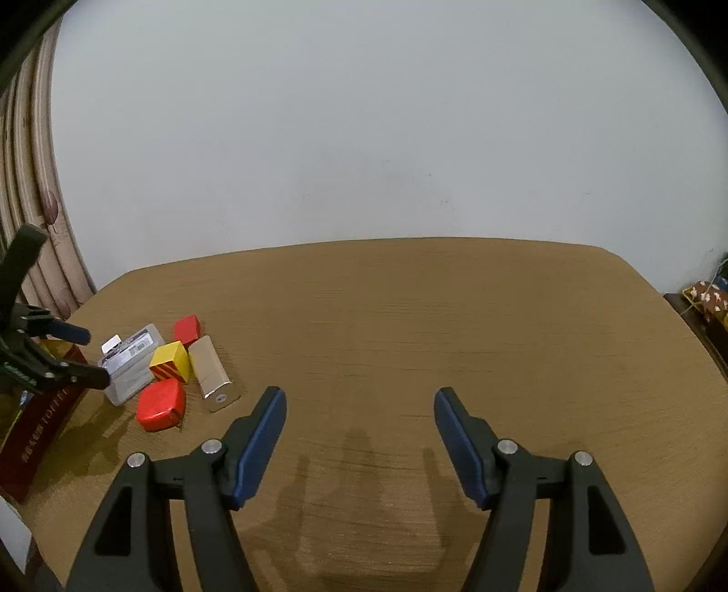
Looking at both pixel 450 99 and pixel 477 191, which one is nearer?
pixel 450 99

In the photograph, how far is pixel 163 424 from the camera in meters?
0.165

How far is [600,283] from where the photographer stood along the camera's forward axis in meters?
0.254

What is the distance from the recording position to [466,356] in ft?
0.660

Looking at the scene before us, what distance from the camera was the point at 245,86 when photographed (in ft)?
1.100

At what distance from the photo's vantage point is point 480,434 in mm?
80

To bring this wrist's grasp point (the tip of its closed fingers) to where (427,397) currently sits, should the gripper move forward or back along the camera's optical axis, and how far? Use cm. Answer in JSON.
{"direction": "forward", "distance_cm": 4.8}

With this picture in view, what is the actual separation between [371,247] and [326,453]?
304 mm

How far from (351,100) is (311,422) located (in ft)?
1.406

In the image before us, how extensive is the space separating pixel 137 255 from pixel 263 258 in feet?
1.656

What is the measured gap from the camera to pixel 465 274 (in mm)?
304

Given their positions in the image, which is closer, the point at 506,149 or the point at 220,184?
the point at 506,149

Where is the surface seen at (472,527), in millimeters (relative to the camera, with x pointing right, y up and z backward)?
(56, -106, -102)

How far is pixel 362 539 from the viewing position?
0.346ft

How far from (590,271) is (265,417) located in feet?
1.320

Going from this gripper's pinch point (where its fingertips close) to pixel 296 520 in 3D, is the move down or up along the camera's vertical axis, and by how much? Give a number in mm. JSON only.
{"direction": "down", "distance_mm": 72}

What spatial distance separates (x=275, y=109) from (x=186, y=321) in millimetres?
362

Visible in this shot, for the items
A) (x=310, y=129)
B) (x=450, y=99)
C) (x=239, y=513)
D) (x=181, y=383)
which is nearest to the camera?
(x=239, y=513)

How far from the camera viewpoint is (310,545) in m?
0.104

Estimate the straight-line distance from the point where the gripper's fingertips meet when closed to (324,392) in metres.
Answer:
0.070

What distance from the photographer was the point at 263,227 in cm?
49.1

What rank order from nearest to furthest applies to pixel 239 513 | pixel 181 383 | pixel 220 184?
pixel 239 513, pixel 181 383, pixel 220 184

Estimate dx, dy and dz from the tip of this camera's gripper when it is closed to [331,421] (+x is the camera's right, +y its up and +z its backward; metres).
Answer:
(-0.020, -0.032, -0.041)

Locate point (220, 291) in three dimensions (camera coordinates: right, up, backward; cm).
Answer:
(-19.0, 3.1, -35.0)

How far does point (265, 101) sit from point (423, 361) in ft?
1.529

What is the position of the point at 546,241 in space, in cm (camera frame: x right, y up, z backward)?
(29.5, 11.5, -36.3)

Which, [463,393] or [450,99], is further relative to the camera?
[450,99]
